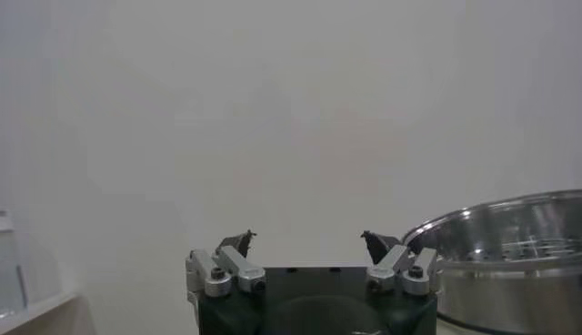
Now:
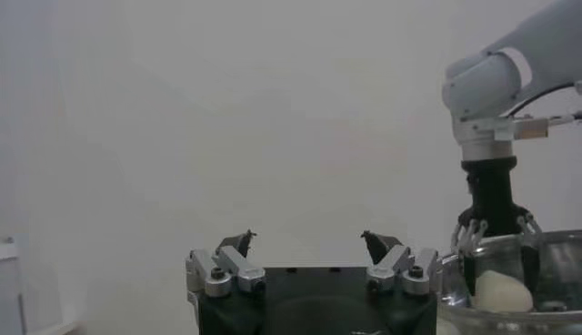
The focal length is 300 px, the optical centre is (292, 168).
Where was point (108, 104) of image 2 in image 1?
[95, 75]
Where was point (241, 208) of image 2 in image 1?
[234, 178]
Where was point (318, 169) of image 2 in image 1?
[311, 139]
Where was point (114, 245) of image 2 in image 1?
[109, 217]
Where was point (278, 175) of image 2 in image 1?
[271, 145]
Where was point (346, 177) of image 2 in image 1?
[339, 146]
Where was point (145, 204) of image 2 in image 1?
[139, 176]
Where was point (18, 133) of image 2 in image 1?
[3, 106]
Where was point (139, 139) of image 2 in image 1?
[129, 111]
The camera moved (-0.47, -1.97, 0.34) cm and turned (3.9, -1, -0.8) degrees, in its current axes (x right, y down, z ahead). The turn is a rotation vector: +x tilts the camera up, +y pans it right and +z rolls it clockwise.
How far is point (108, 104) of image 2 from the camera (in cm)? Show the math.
In image 1: (95, 75)
Lens distortion: small
Without the rotation = (95, 75) rotated by (-3.9, 1, 0.8) degrees = (107, 95)
Shift in y = 95 − 104 = -9 px, too small to triangulate
Depth ≈ 62.2 cm
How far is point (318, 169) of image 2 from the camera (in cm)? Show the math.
In image 1: (311, 139)
Lens distortion: small
Without the rotation = (311, 139) rotated by (-3.9, 1, 0.8) degrees = (316, 160)
Shift in y = 160 − 169 = -9 px, too small to triangulate
Depth ≈ 64.1 cm
